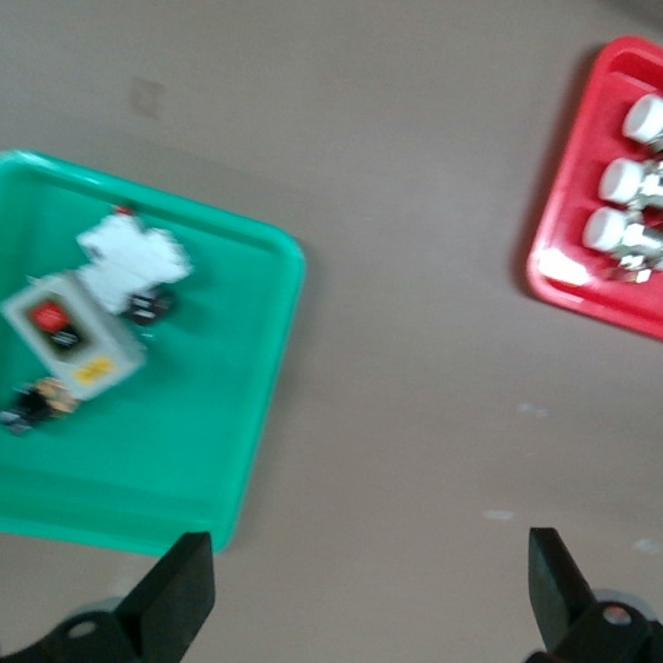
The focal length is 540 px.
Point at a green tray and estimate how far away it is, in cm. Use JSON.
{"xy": [147, 466], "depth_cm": 51.6}
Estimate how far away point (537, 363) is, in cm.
58.0
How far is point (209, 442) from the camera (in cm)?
52.2
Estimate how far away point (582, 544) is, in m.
0.639
